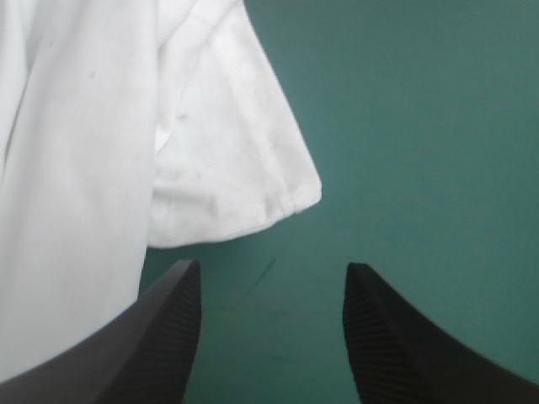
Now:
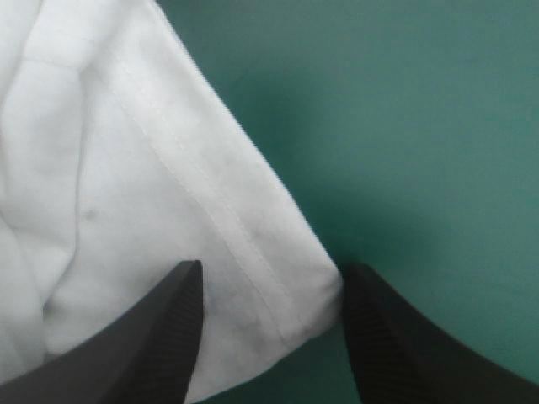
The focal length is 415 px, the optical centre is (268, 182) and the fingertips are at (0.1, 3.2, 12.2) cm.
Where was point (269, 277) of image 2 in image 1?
[277, 172]
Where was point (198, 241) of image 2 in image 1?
[241, 145]
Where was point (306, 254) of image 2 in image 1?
[301, 162]
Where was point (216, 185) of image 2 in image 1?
[258, 112]
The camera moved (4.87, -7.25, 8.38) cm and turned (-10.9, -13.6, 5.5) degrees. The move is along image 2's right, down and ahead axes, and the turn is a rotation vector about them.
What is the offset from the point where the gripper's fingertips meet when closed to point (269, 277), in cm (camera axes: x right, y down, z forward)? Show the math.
Same point in image 1: (277, 172)
Lens distortion: small
With the camera's turn undone = (277, 172) rotated by (10.9, 13.6, -5.5) degrees = (375, 84)
Disparity in y = 84 - 277 = -193 px
Pixels from centre = 84 - 182 = -98 px
Depth = (focal length · move down - pixels from centre · move ahead) / disparity = (415 · (-7.25) - (-98) · 8.38) / (-193) = (-3008.75 - (-821.24)) / (-193) = -2187.51 / (-193) = 11.3 cm
Right of the camera = (x - centre x) · depth / focal length = (269 - 268) · 11.3 / 415 = 0.0 cm
Down from the camera = (y - centre y) · depth / focal length = (277 - 182) · 11.3 / 415 = 2.6 cm
Offset = (right, down, depth) - fingertips = (0.0, 2.6, 11.3) - (0.1, 3.2, 12.2) = (-0.1, -0.6, -0.9) cm
Between the fingers? yes
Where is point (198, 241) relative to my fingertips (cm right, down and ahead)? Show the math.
Same point in image 1: (241, 145)
Lens distortion: small
With the camera's turn undone = (241, 145) rotated by (10.9, 13.6, -5.5) degrees = (334, 60)
Disparity in y = 60 - 241 = -181 px
Pixels from centre = 60 - 182 = -122 px
Depth = (focal length · move down - pixels from centre · move ahead) / disparity = (415 · (-7.25) - (-122) · 8.38) / (-181) = (-3008.75 - (-1022.36)) / (-181) = -1986.39 / (-181) = 11.0 cm
Right of the camera = (x - centre x) · depth / focal length = (198 - 268) · 11.0 / 415 = -1.9 cm
Down from the camera = (y - centre y) · depth / focal length = (241 - 182) · 11.0 / 415 = 1.6 cm
Offset = (right, down, depth) - fingertips = (-1.9, 1.6, 11.0) - (0.1, 3.2, 12.2) = (-2.0, -1.6, -1.2) cm
Between the fingers? no
